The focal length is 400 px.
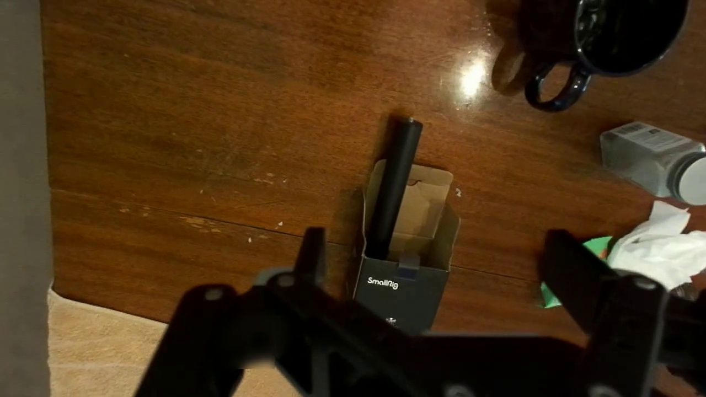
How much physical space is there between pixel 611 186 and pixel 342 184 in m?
0.29

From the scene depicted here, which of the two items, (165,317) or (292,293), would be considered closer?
(292,293)

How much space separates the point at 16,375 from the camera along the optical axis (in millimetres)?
1514

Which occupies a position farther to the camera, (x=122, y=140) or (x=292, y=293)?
(x=122, y=140)

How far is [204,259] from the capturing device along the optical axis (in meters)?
0.46

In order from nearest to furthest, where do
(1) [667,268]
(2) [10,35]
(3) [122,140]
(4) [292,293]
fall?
(4) [292,293] → (3) [122,140] → (1) [667,268] → (2) [10,35]

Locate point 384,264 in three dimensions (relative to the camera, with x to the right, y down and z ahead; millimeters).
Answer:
(27, 62, 383)

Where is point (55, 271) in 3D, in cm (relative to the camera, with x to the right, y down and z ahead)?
(-33.5, 7.9, 45.2)

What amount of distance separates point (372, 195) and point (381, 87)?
0.11 meters

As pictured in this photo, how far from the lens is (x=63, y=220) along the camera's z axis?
1.402 ft

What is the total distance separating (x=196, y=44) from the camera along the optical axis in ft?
1.19

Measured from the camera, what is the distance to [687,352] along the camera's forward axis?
113mm

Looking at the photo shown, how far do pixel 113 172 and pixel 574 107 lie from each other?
46.6 cm

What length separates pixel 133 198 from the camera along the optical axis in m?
0.42

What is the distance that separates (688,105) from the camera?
0.41m

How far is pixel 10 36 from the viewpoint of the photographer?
1.04 metres

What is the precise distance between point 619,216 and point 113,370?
0.63 meters

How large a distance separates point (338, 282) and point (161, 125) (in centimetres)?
25.2

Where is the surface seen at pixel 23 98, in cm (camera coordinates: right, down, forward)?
(-90.8, -27.8, 110.6)

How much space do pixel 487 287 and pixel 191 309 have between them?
0.45 metres

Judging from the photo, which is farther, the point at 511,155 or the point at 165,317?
the point at 165,317

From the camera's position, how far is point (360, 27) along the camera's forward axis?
365 millimetres

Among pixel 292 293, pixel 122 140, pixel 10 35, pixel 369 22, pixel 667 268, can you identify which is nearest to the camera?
pixel 292 293
